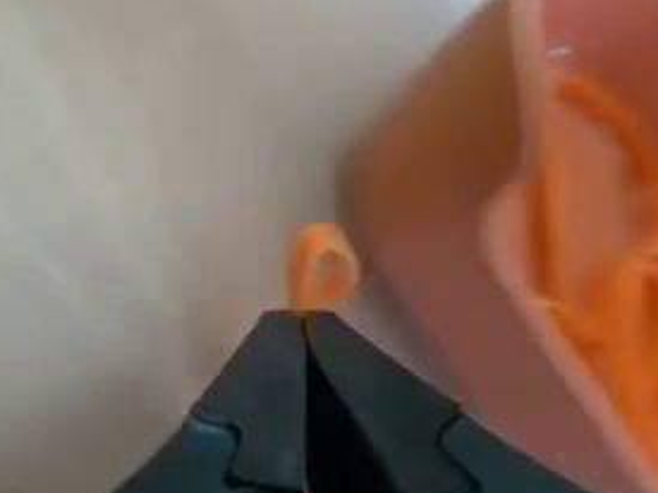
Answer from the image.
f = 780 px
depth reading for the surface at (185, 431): 0.070 m
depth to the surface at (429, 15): 0.190 m
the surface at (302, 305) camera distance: 0.146 m
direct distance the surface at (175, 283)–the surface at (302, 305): 0.024 m
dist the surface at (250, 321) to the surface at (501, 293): 0.044 m
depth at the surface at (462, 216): 0.126 m
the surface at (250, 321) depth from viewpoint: 0.142 m
